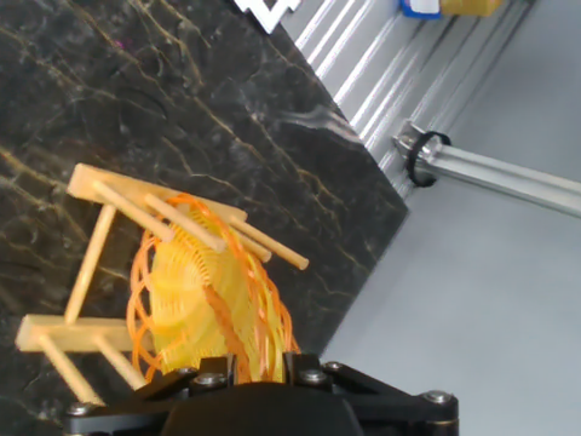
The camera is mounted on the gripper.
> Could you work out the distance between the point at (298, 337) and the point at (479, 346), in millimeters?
276
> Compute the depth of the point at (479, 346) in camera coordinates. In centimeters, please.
74.4
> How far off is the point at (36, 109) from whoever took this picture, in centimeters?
34.3
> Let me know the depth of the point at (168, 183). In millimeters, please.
431
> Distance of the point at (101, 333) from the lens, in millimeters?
416
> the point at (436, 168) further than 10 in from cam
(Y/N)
Y
